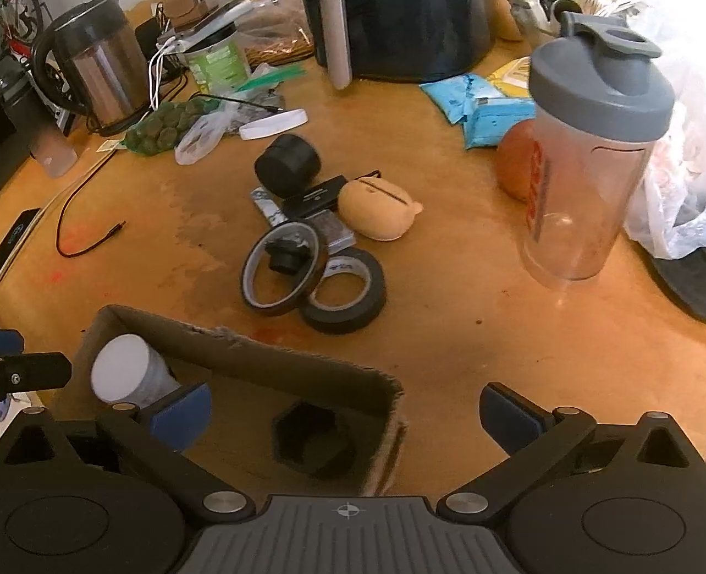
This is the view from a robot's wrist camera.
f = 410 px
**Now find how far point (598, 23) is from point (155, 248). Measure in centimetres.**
45.1 cm.

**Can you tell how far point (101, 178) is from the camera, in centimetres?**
55.9 cm.

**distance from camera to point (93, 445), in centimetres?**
7.3 cm.

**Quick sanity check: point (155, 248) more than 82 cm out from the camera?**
Nope.

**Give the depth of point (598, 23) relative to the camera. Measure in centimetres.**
16.1 cm.

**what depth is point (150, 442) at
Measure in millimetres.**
72 mm.

